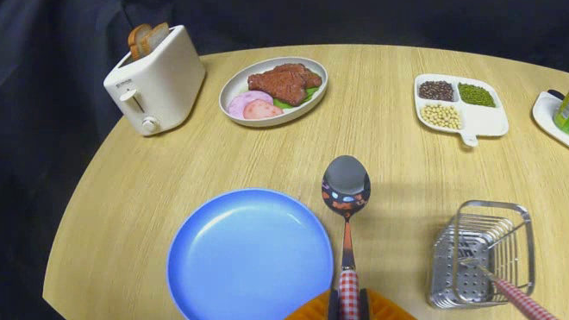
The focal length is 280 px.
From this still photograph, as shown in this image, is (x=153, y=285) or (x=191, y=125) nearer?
(x=153, y=285)

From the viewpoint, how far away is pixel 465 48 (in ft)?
1.81

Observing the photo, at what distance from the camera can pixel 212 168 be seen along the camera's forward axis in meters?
0.42

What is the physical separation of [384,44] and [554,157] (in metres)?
0.51

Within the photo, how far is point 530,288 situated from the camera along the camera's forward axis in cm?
13.1

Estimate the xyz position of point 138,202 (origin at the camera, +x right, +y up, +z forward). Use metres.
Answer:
(-0.244, -0.071, 0.416)

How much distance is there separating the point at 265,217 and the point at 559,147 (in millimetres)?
465

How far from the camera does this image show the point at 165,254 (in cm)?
34.0

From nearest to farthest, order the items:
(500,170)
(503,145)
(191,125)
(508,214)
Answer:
(508,214), (500,170), (503,145), (191,125)

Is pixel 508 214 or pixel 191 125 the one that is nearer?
pixel 508 214

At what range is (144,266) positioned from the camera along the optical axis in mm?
334

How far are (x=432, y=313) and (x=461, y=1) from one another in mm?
703

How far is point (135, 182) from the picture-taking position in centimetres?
45.0

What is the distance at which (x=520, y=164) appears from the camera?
11.59 inches

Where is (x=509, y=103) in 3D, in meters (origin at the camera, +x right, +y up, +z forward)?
(0.384, 0.127, 0.371)

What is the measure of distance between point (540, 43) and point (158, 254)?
951 mm

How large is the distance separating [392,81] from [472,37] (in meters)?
0.32

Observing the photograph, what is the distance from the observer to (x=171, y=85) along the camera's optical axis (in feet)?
1.51

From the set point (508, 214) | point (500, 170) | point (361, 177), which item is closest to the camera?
point (361, 177)

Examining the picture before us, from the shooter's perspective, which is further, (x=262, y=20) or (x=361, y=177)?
(x=262, y=20)

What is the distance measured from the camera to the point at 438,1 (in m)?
0.48

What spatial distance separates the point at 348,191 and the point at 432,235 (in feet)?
0.51

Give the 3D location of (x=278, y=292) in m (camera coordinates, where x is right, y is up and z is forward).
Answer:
(-0.013, -0.160, 0.271)
